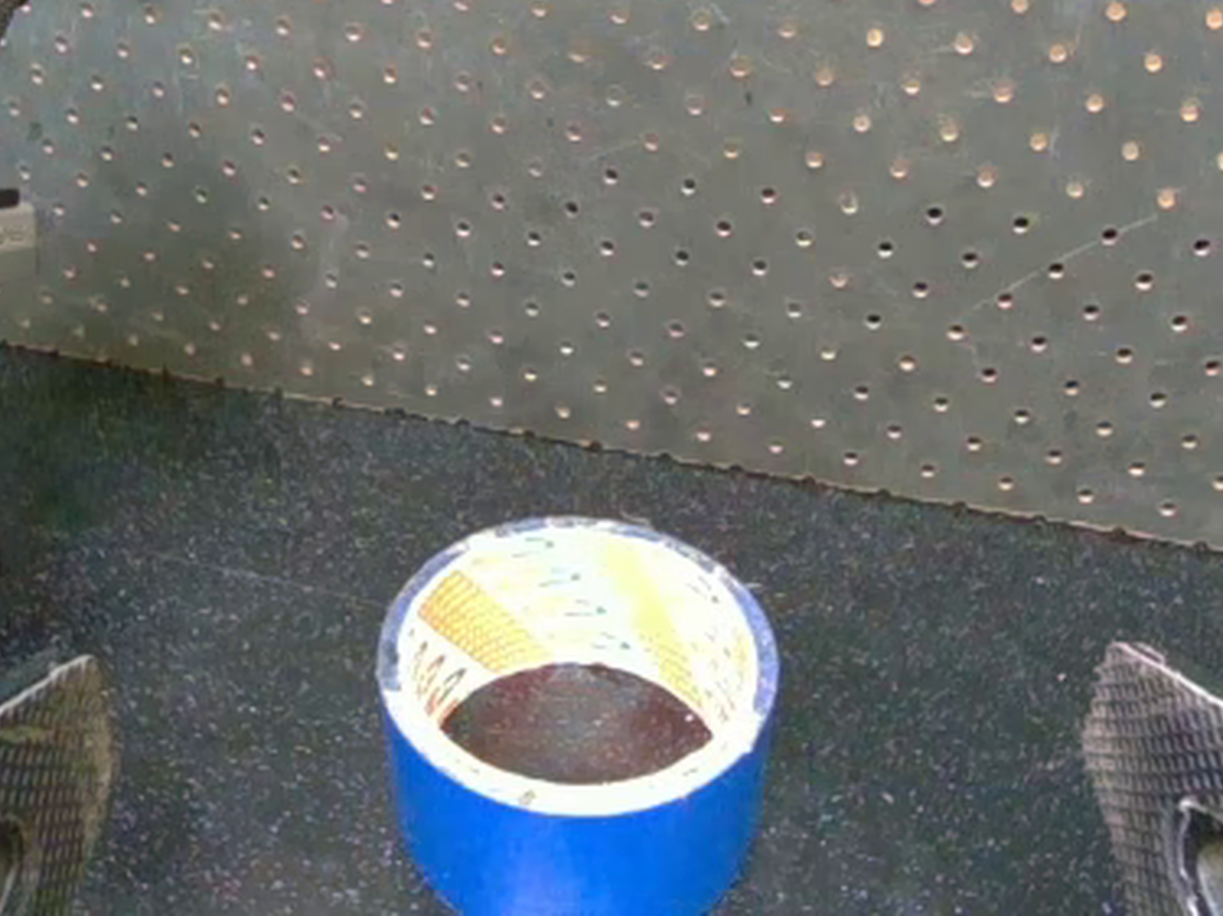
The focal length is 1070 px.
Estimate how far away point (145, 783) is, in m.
0.267
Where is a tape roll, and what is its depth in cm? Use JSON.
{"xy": [552, 591], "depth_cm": 27.6}
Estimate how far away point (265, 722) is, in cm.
28.4
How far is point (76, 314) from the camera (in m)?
0.432
